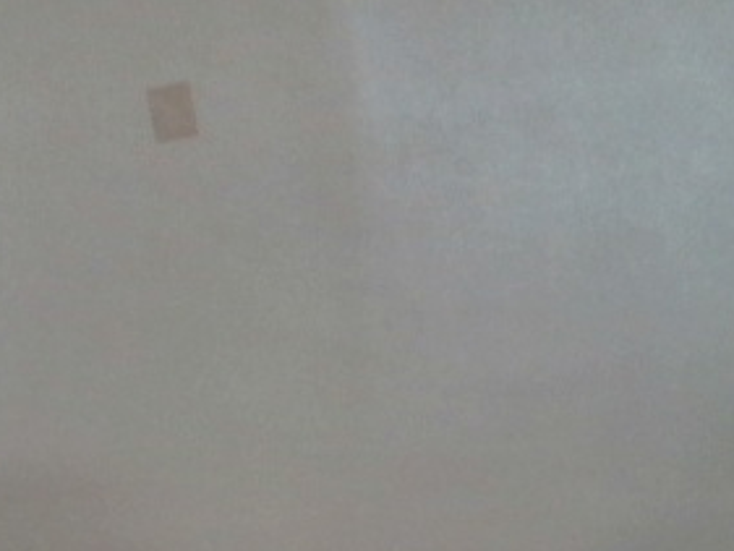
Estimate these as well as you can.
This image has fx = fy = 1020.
Input: How far into the scene is the spot at [440, 176], counting from the camera? Answer in millimetres. A rough figure will do. Reply in plain English.
Output: From where the picture was taken, the spot at [440, 176] is about 572 mm away.
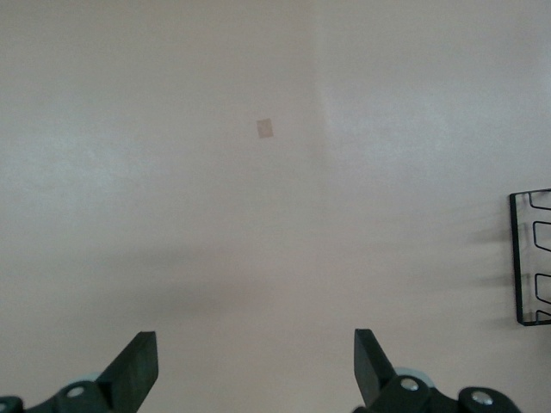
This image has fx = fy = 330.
Input: How far into the scene is the spot at [144, 144], counting from the camera? Answer in millimetres. A rough figure will do. Reply in plain English.
Output: From where the picture was taken, the spot at [144, 144] is about 557 mm away.
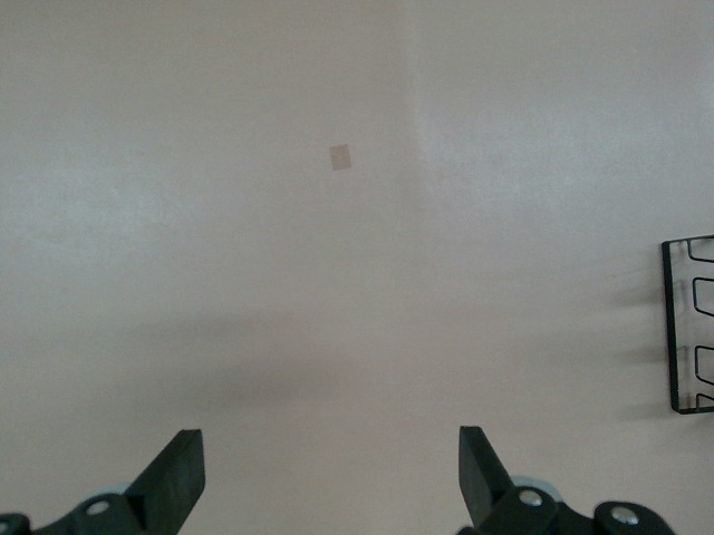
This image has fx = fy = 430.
Input: How far into the scene is the spot at [515, 74], counting from the camera? Answer in millimetres. A rough figure will do. Reply in plain English.
Output: From where the picture was taken, the spot at [515, 74] is about 534 mm away.
